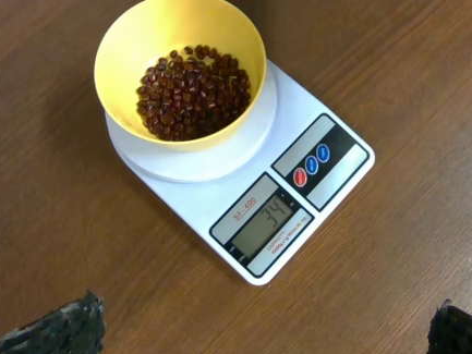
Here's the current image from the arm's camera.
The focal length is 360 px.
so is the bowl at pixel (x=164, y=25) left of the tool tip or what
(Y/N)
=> Y.
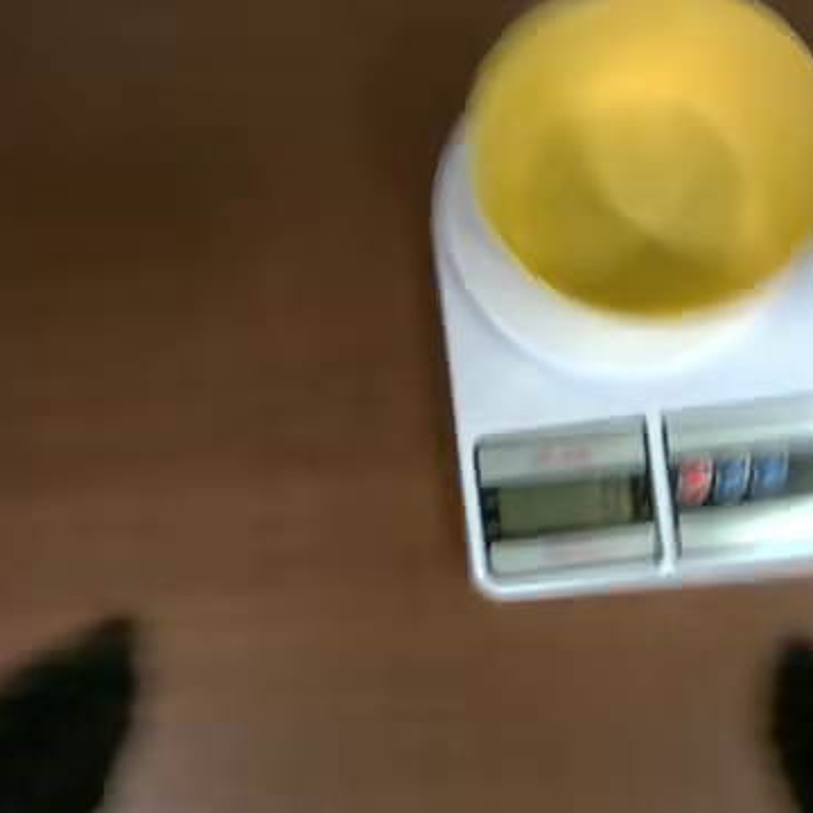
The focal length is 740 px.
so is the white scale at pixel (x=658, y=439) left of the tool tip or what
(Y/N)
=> N.
